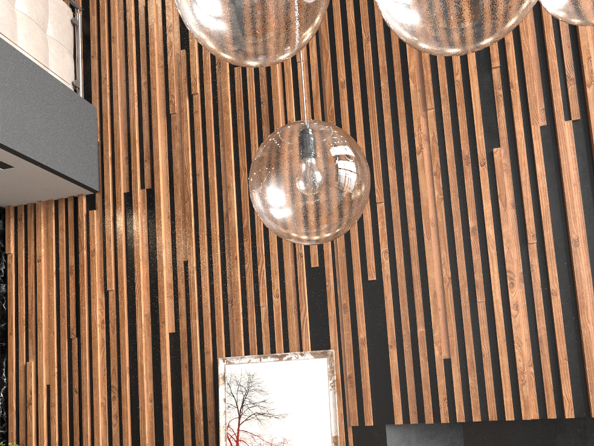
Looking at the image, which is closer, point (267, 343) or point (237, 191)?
point (267, 343)

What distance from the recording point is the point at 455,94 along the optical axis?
3253 millimetres

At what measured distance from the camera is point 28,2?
3.49 metres

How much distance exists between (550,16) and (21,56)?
3003 millimetres

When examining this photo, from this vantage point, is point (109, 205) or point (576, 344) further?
point (109, 205)

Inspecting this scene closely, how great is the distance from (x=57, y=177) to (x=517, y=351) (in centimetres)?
294

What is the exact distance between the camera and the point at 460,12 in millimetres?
704

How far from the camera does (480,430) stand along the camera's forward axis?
10.3ft

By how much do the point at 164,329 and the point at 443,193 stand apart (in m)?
1.90

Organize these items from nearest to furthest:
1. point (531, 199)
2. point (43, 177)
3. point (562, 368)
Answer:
point (562, 368), point (531, 199), point (43, 177)

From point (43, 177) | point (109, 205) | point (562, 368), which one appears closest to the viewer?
point (562, 368)

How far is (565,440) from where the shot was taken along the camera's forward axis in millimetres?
3014

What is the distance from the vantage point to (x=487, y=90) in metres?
3.21

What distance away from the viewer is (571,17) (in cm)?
105

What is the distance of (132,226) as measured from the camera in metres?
3.61

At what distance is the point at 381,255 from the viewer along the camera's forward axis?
3107 millimetres

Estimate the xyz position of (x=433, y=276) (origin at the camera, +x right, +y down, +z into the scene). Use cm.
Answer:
(78, 30, 299)

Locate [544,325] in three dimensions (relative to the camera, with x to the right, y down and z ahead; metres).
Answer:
(1.33, 0.55, 2.79)

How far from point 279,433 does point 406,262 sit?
4.08 feet

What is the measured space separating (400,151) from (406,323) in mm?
1025

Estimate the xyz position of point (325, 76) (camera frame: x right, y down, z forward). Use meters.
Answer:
(0.18, -0.89, 3.47)

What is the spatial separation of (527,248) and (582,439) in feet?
4.02

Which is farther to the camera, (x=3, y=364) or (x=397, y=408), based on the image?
(x=3, y=364)
